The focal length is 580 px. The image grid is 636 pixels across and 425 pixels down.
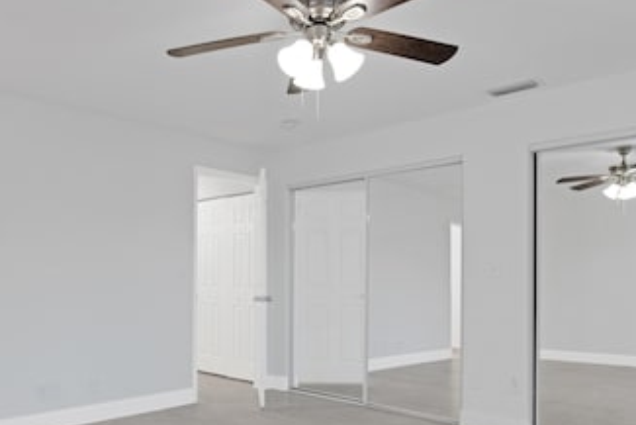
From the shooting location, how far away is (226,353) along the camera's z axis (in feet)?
23.0

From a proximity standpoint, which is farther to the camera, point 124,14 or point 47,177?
point 47,177

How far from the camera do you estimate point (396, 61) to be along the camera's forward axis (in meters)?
4.04

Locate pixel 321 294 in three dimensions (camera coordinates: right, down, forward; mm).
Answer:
(17, 907, 6267)

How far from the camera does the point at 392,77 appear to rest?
14.3 feet

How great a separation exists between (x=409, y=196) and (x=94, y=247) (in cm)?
318

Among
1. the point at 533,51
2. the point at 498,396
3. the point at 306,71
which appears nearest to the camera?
the point at 306,71

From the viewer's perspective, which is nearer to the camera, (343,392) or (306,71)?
(306,71)

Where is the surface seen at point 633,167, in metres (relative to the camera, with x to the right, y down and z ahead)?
(2.26, -0.30, 4.59)

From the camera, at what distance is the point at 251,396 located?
591 cm

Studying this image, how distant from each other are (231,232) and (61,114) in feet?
9.25

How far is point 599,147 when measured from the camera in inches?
184

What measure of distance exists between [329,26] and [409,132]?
2.90m

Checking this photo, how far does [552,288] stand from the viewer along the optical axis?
15.8ft

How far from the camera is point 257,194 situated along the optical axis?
615 cm

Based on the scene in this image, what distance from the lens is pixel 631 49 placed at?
4067 millimetres

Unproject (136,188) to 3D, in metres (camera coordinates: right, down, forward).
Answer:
(-1.70, -0.21, 5.23)

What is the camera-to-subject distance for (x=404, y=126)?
5615 millimetres

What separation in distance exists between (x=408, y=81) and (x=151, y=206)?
8.33ft

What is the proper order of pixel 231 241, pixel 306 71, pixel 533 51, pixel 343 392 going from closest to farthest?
pixel 306 71, pixel 533 51, pixel 343 392, pixel 231 241

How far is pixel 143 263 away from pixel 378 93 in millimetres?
2545

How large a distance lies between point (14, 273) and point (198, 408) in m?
2.13

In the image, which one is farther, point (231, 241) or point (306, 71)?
point (231, 241)
